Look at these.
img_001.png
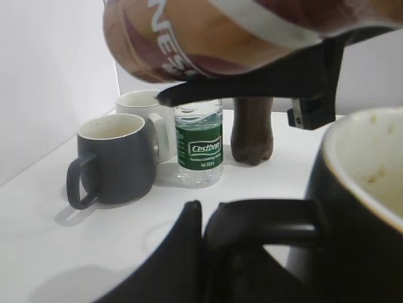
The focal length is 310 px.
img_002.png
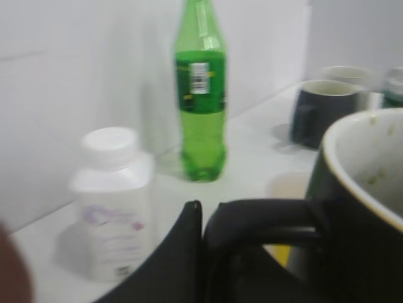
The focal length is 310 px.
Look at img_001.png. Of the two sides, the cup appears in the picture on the left.
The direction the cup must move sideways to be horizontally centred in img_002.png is left.
